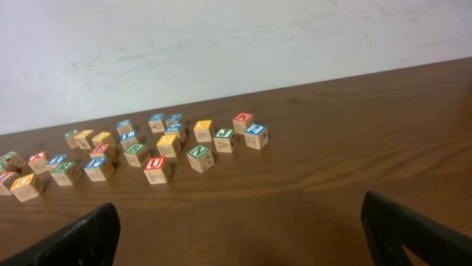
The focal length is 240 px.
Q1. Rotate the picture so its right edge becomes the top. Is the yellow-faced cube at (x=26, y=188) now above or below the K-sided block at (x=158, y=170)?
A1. below

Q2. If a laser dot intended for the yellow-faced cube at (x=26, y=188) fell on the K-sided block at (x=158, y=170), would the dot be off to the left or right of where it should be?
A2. right

